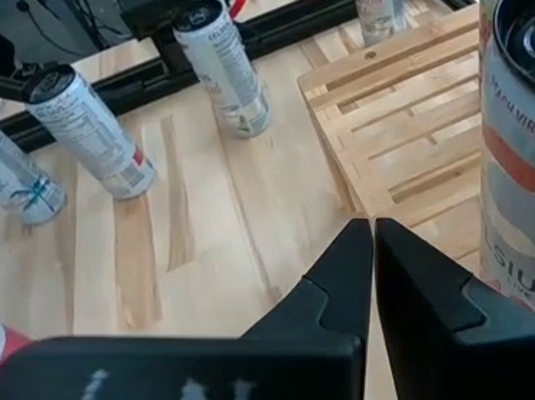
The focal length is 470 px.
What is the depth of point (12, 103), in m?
0.731
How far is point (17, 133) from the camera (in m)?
0.644
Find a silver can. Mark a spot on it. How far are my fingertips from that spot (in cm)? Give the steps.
Where the fingertips would meet: at (380, 242), depth ≈ 10.9 cm
Silver can: at (205, 30), depth ≈ 44.2 cm
Forward = object depth − fingertip depth = 44.2 − 10.9 = 33.3 cm
Right of the fingertips ≈ -13.4 cm
Down from the fingertips ≈ -14.5 cm
Straight-line distance = √(forward² + right² + down²) = √(33.3² + (-13.4)² + (-14.5)²) = 38.7 cm
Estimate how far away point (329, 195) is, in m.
0.476
